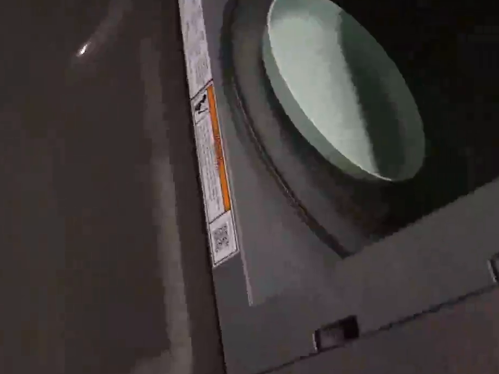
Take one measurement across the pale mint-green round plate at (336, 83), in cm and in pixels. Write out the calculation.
Actual size ≈ 18.0 cm
Edge pixels: (271, 4), (411, 176)
Size in the image = sqrt((411 - 271)^2 + (176 - 4)^2) = 222 px
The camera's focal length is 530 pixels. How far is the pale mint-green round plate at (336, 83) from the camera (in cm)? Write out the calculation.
Distance from the camera = focal length * actual size / size in the image = 530 * 18.0 / 222 = 43.0 cm
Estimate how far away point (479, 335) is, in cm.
16.6
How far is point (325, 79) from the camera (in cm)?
43.2
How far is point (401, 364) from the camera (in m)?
0.187
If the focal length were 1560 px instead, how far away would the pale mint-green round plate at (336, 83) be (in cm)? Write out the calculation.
Distance from the camera = focal length * actual size / size in the image = 1560 * 18.0 / 222 = 126.5 cm
